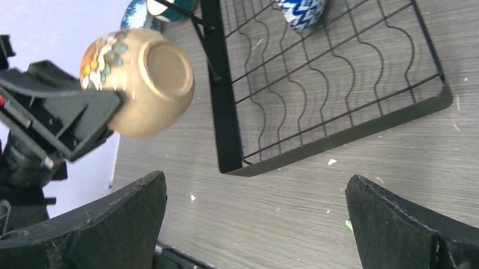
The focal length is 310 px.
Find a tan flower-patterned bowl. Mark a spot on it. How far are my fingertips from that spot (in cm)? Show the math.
Where the fingertips would meet: at (255, 180), depth: about 14.9 cm
Tan flower-patterned bowl: at (134, 63), depth: about 27.1 cm
Ahead = object depth - fingertip depth = 27.1 - 14.9 = 12.2 cm
Right of the fingertips: about -11.0 cm
Down from the fingertips: about -8.8 cm
Total distance = sqrt(ahead^2 + right^2 + down^2) = sqrt(12.2^2 + (-11.0)^2 + (-8.8)^2) = 18.6 cm
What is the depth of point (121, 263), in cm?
10.1
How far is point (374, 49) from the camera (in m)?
0.359
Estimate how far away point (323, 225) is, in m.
0.390
